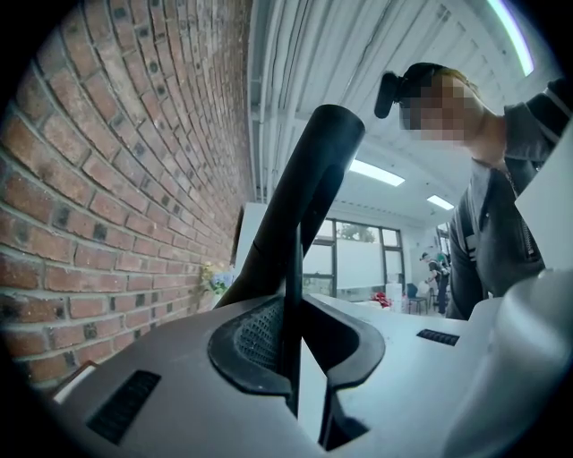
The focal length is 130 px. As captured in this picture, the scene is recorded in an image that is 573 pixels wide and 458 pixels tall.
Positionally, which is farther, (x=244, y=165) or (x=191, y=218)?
(x=244, y=165)

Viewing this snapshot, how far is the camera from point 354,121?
0.288 ft

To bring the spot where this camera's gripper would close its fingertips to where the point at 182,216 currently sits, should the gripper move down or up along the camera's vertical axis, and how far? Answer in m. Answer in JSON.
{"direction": "up", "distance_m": 0.105}

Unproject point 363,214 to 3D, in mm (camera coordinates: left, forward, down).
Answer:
(-1991, 3417, -390)

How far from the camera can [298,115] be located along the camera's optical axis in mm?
1296

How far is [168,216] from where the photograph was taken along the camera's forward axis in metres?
0.417

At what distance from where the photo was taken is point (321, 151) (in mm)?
95

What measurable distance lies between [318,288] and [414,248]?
379.1cm

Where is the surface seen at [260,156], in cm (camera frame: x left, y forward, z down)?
(37.2, 160.7, -92.6)

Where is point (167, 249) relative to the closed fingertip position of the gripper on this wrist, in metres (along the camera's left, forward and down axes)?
(0.491, 0.317, 0.029)

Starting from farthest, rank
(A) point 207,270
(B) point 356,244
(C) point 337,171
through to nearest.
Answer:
(B) point 356,244, (A) point 207,270, (C) point 337,171

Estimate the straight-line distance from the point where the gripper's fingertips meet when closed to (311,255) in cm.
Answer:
308.8

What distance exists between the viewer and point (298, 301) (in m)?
0.096

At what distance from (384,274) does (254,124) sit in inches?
178.14

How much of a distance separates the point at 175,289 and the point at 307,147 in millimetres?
724

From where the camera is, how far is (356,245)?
344.9cm

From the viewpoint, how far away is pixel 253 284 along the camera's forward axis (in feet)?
0.355

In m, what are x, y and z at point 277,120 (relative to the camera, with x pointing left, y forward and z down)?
(0.128, 1.142, -1.088)

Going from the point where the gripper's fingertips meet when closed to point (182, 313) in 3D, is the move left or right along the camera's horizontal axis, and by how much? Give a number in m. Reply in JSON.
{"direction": "left", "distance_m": 0.540}

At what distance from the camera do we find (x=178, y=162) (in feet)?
1.347

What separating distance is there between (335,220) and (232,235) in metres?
2.830

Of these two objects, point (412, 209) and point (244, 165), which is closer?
point (244, 165)

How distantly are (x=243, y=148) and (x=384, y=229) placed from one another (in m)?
4.345

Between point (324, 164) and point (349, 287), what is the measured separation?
3.667m

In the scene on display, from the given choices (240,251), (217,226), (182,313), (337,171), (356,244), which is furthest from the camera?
(356,244)

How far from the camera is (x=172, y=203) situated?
0.428 m
